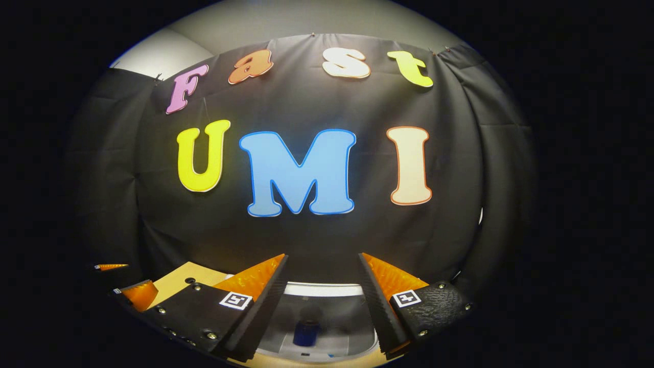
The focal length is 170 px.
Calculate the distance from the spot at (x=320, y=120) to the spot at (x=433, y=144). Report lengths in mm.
386 millimetres
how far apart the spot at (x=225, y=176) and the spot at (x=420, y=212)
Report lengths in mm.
646 millimetres
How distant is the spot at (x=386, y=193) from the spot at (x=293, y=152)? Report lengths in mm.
301 millimetres
